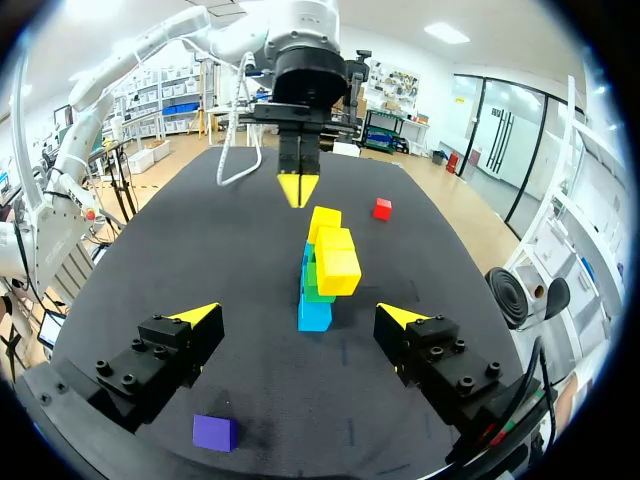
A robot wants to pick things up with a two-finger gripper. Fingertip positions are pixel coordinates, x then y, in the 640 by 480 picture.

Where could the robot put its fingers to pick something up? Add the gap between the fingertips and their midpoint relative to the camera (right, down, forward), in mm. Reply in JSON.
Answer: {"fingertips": [[293, 255], [363, 260]], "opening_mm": 73, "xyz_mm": [24, 26, 213]}

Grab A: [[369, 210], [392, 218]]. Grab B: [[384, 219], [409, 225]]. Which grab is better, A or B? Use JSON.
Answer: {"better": "A", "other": "slips"}

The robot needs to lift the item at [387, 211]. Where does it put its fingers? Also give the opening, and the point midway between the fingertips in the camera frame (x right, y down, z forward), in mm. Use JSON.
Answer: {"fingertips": [[368, 209], [393, 215]], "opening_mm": 52, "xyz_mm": [146, -40, 395]}

